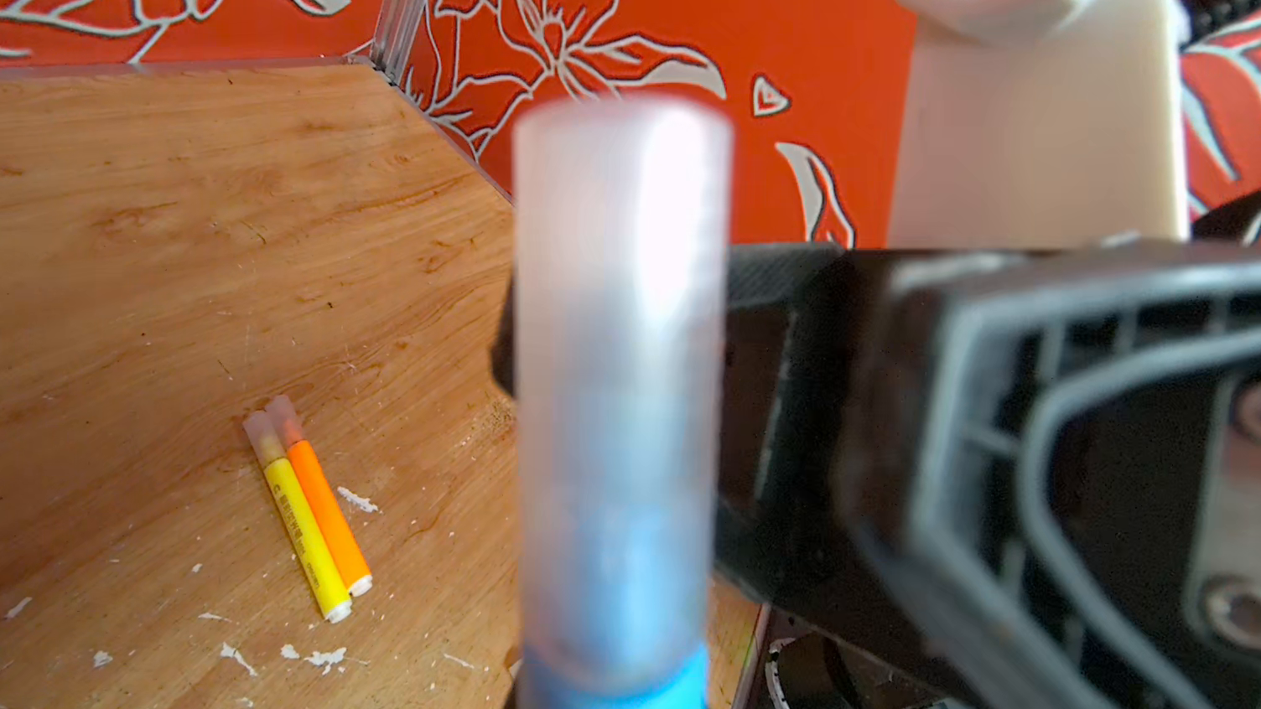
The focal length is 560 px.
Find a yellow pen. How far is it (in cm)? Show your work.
Location: (302, 527)
Edges: (251, 414), (342, 619)
Size in the image = √((342 − 251)² + (619 − 414)²) = 224 px
Physical size ≈ 13.5 cm
Depth = focal length × physical size ÷ size in the image = 560 × 13.5 ÷ 224 = 33.8 cm
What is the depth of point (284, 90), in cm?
59.4
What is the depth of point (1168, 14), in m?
0.089
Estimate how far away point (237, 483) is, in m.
0.344
